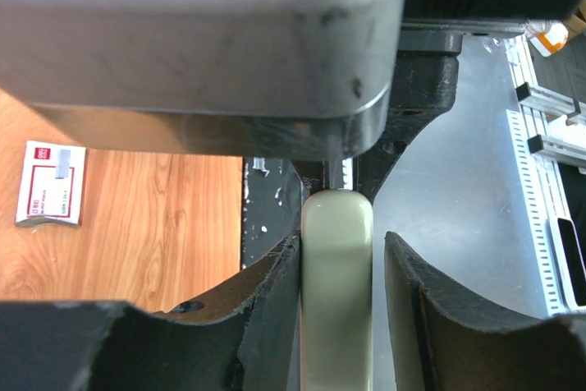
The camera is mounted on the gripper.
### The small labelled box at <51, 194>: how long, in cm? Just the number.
6.5

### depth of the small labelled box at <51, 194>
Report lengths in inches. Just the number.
11.0

